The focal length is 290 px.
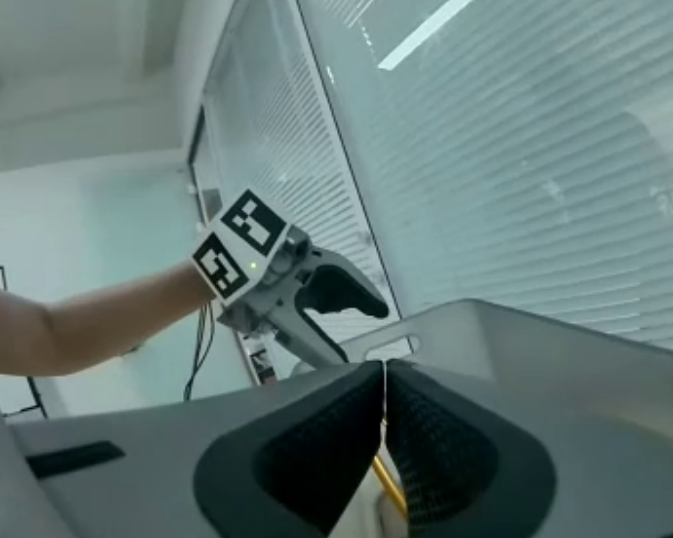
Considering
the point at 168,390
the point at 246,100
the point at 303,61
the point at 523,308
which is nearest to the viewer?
the point at 523,308

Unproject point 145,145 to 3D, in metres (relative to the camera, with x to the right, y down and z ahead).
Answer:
(-1.847, -1.077, 2.449)

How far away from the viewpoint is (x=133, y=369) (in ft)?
7.46

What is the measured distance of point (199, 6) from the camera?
1426 millimetres

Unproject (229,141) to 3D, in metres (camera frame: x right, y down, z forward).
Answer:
(-0.575, -0.638, 1.421)

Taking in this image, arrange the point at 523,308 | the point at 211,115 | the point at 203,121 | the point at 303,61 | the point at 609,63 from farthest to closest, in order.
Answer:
the point at 203,121 → the point at 211,115 → the point at 303,61 → the point at 523,308 → the point at 609,63

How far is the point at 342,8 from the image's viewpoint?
541 millimetres

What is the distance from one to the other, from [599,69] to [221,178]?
180.3 cm

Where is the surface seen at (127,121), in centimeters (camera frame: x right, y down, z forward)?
(-208.2, -130.8, 239.8)

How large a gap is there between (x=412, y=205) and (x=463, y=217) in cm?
11.7

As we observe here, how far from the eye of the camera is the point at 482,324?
36.8cm

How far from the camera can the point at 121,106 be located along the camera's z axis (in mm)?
2370

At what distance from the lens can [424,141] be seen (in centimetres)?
48.9

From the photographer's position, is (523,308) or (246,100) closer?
(523,308)

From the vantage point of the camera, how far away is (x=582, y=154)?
11.24 inches

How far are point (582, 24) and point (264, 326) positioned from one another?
1.749 feet

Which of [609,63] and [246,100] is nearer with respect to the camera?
[609,63]

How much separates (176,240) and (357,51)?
2429mm

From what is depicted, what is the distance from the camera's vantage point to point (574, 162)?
0.977 ft

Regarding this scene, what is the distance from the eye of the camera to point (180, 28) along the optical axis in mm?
1987

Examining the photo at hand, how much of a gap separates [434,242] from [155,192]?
271.2cm

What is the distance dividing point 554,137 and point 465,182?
0.548 ft
